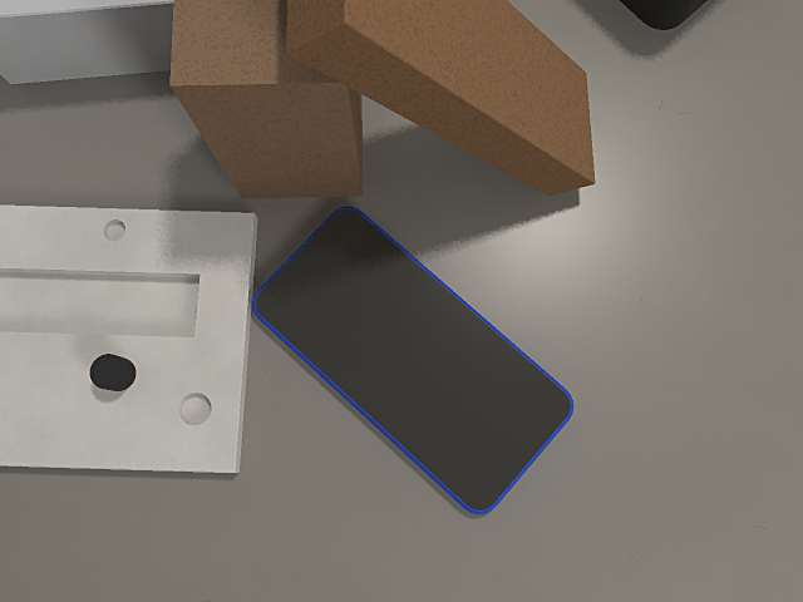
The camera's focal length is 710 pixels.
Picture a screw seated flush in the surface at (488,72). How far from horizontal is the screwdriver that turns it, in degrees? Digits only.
39
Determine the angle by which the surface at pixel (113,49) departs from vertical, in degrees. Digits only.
0
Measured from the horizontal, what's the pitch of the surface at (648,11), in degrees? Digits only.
90
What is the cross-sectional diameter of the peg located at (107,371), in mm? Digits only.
17
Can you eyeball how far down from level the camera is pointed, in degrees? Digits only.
79
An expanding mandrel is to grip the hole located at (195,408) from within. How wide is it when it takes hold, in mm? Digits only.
16
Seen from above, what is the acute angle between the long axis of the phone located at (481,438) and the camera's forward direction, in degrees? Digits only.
50
